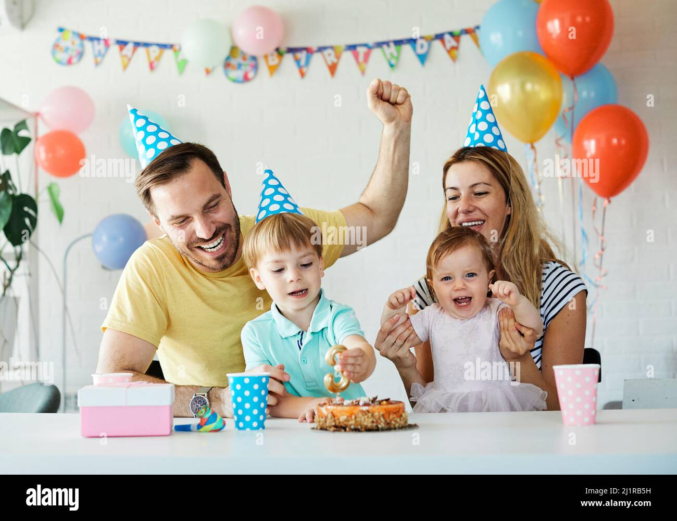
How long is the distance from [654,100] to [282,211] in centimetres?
291

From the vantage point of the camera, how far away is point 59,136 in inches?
157

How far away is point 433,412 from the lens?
1.72m

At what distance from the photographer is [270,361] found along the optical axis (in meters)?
1.72

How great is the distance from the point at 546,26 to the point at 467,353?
83.5 inches

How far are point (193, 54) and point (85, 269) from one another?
4.83 ft

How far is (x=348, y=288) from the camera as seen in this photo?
163 inches

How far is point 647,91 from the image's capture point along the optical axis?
154 inches

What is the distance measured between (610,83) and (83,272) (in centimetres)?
324

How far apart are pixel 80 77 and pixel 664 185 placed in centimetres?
353

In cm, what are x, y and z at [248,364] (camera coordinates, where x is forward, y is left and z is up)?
(171, 22, -25)

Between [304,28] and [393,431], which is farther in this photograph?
[304,28]

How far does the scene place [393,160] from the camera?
2.24 metres

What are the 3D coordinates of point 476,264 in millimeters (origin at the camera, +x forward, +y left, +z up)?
(1823, -361, -11)

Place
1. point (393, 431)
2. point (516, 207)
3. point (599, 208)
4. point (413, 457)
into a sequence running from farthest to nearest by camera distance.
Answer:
1. point (599, 208)
2. point (516, 207)
3. point (393, 431)
4. point (413, 457)

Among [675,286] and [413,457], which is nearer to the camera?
[413,457]

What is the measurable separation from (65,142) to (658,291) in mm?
3447

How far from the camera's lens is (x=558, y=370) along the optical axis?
1256mm

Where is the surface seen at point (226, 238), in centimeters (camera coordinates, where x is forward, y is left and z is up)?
(193, 31, 6)

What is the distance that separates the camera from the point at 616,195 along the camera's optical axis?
3.81 m

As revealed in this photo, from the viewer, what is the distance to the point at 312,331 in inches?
66.9

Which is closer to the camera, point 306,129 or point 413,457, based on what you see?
point 413,457

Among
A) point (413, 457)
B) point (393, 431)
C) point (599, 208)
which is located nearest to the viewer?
point (413, 457)
